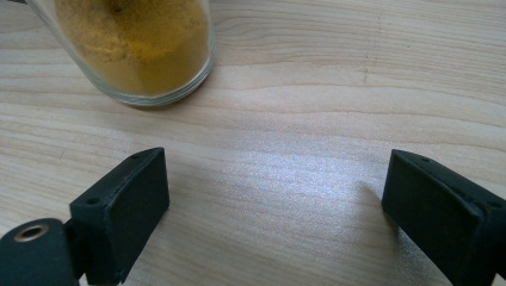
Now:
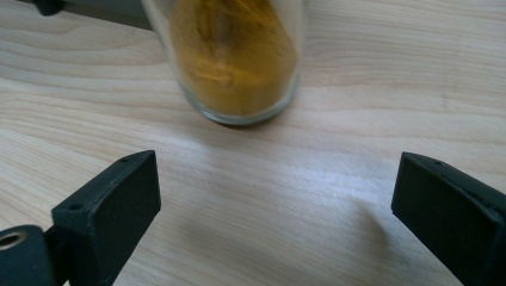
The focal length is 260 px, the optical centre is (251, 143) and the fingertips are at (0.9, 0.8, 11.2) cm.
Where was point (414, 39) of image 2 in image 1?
[338, 18]
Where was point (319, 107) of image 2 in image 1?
[240, 86]
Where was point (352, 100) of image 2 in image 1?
[275, 78]
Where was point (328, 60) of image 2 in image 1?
[252, 39]
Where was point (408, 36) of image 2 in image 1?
[333, 14]
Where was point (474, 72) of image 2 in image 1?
[393, 47]
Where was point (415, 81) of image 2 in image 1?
[338, 57]
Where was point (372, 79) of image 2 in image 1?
[296, 56]
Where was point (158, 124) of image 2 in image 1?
[64, 111]
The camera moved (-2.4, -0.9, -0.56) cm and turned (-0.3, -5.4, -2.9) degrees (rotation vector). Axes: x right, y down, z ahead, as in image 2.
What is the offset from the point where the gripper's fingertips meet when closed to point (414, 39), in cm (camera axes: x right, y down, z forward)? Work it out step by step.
In image 1: (338, 18)
Lens distortion: small
With the camera's turn undone = (338, 18) rotated by (0.3, 5.4, 2.9) degrees = (373, 17)
Shift in x = 373 − 414 = -41 px
Pixels from centre = 373 − 251 = 122 px
Depth = (focal length × move right − pixels from centre × move ahead) / shift = (260 × (-2.4) − 122 × (-0.56)) / (-41) = (-624 − (-68.32)) / (-41) = -555.68 / (-41) = 13.6 cm
Right of the camera = (x − centre x) × depth / focal length = (414 − 251) × 13.6 / 260 = 8.5 cm
Down from the camera = (y − centre y) × depth / focal length = (39 − 143) × 13.6 / 260 = -5.4 cm
From the fingertips = (right, down, depth) − fingertips = (8.5, -5.4, 13.6) − (0.9, 0.8, 11.2) = (7.6, -6.2, 2.4) cm
Between the fingers? no
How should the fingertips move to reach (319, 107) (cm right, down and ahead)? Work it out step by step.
In image 1: (240, 86)
Lens distortion: small
With the camera's turn undone = (240, 86) rotated by (0.3, 5.4, 2.9) degrees = (267, 85)
Shift in x = 267 − 319 = -52 px
Pixels from centre = 267 − 251 = 16 px
Depth = (focal length × move right − pixels from centre × move ahead) / shift = (260 × (-2.4) − 16 × (-0.56)) / (-52) = (-624 − (-8.96)) / (-52) = -615.04 / (-52) = 11.8 cm
Right of the camera = (x − centre x) × depth / focal length = (319 − 251) × 11.8 / 260 = 3.1 cm
Down from the camera = (y − centre y) × depth / focal length = (107 − 143) × 11.8 / 260 = -1.6 cm
From the fingertips = (right, down, depth) − fingertips = (3.1, -1.6, 11.8) − (0.9, 0.8, 11.2) = (2.2, -2.4, 0.6) cm
Between the fingers? no
